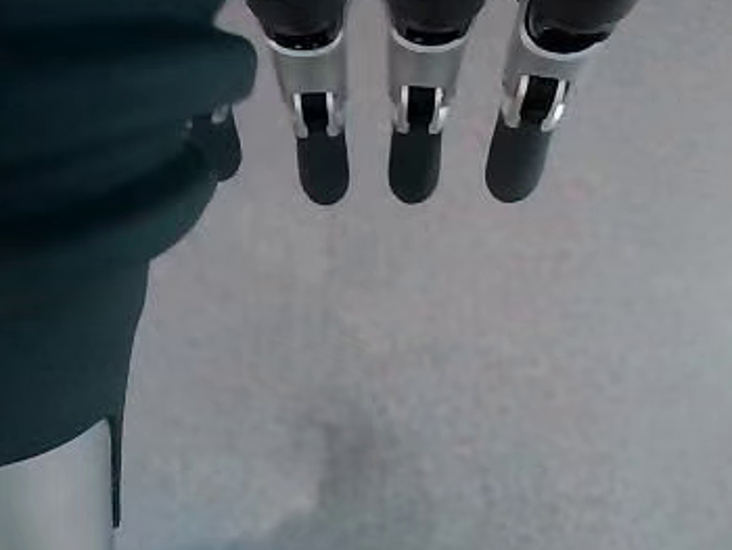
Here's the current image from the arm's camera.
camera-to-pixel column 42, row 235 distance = 0.07 m.
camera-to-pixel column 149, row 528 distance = 0.50 m.
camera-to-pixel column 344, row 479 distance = 0.52 m.
